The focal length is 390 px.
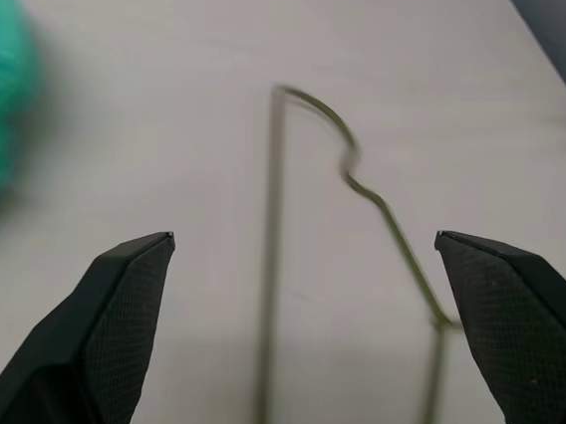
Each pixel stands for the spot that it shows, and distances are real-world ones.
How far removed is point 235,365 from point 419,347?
0.280 feet

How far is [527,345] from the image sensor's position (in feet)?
0.231

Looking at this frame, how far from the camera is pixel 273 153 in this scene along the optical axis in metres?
0.243

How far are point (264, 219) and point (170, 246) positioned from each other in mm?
112

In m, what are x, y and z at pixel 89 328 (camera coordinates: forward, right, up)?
(0.060, -0.030, -0.018)

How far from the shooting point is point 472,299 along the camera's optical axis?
0.088 meters

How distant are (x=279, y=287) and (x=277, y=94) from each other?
0.151m

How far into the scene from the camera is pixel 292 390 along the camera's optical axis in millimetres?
161

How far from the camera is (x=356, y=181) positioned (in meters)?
0.245

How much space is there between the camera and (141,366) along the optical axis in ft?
0.257

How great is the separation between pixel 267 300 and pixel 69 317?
0.127m

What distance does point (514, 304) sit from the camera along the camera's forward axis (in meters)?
0.074

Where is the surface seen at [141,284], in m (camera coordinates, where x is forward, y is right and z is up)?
(0.079, -0.029, -0.015)

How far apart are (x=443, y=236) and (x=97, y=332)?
85 millimetres

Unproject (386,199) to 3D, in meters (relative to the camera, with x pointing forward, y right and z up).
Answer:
(0.243, 0.063, 0.008)

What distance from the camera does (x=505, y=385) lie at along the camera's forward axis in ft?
0.251

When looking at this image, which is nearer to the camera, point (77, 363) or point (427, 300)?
point (77, 363)

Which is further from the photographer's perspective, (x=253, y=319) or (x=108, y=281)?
(x=253, y=319)

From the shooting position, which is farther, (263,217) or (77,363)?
(263,217)

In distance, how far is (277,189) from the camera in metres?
0.226

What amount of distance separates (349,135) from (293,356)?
15.8 cm
